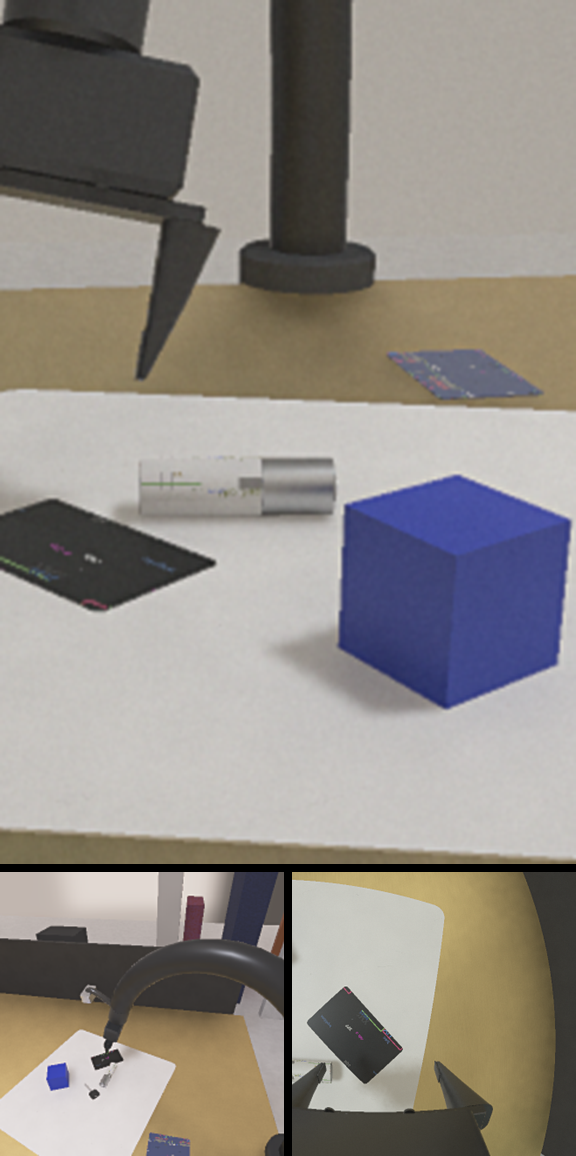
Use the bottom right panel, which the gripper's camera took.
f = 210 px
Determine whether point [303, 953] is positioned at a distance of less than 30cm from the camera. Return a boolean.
true
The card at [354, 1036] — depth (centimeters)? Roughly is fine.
19cm or so.
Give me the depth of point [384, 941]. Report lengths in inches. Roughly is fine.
That's 8in.
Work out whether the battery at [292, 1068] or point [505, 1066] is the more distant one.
The farther one is point [505, 1066].
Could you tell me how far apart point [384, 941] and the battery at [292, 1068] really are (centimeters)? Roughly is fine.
roughly 15cm
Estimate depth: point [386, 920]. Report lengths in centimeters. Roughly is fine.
Roughly 20cm.
